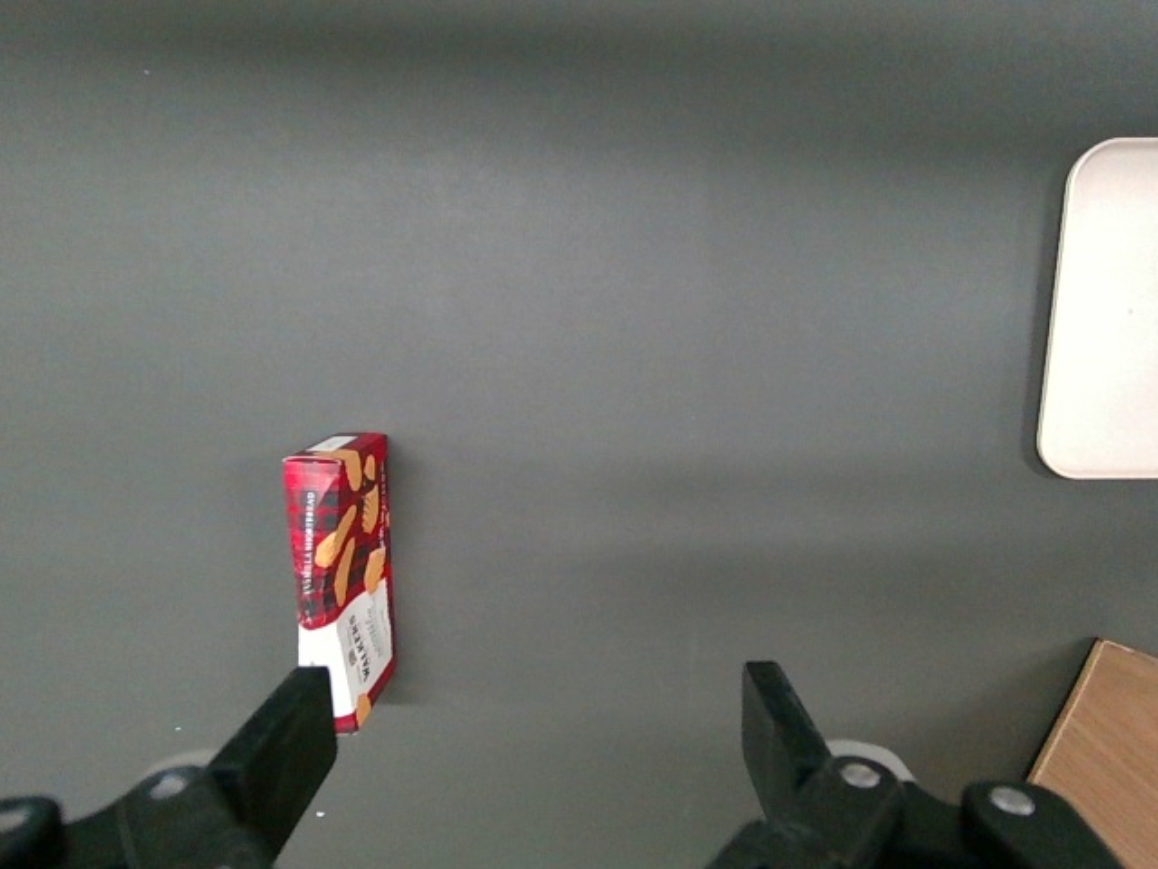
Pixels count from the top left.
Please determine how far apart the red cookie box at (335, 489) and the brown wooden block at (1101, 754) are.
around 60.1 cm
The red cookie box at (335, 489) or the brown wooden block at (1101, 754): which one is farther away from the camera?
the brown wooden block
